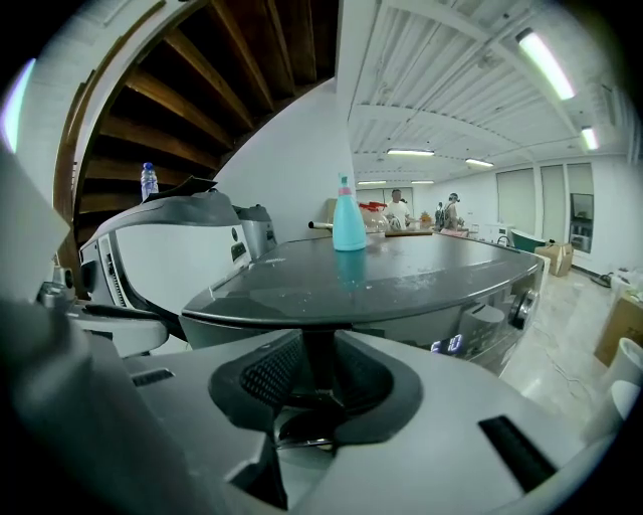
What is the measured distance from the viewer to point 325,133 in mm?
1359

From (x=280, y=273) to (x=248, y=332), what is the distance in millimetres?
129

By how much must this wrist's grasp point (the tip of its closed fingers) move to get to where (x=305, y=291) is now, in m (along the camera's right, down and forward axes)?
(-0.010, -0.010, 0.067)

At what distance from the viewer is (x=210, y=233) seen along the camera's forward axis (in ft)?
1.261

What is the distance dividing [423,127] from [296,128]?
2687mm

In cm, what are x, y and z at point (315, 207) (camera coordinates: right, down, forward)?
(-5.0, -48.6, 153.8)

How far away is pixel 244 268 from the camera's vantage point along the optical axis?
30.4 cm

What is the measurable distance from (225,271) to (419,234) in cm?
64.1

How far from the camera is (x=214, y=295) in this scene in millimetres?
181

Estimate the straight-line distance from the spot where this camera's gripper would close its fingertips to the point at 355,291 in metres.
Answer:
0.070

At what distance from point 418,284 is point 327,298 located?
104 mm

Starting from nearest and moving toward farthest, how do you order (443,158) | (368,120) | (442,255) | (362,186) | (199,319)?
1. (199,319)
2. (442,255)
3. (368,120)
4. (443,158)
5. (362,186)

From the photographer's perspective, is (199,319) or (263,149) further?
(263,149)

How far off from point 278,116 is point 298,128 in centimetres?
25.8

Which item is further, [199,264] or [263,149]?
[263,149]

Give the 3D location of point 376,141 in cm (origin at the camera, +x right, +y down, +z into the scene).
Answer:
(127.4, -259.3, 288.7)

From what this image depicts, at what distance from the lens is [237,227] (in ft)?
1.907

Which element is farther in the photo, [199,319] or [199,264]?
[199,264]

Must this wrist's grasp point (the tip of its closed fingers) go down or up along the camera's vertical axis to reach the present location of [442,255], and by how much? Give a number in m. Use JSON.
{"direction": "up", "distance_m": 0.050}

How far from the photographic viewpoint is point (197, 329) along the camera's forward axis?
137 millimetres

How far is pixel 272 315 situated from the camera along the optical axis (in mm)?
132

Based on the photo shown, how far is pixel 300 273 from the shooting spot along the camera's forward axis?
0.239 meters

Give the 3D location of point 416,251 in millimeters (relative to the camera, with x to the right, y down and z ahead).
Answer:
(190, -4, 272)

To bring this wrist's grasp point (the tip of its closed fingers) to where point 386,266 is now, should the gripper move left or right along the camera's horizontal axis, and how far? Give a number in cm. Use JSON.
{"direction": "right", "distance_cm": 10.8}

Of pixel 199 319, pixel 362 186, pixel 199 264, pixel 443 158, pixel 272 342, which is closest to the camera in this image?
pixel 272 342

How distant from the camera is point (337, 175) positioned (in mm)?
1501

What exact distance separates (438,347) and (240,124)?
184.3 centimetres
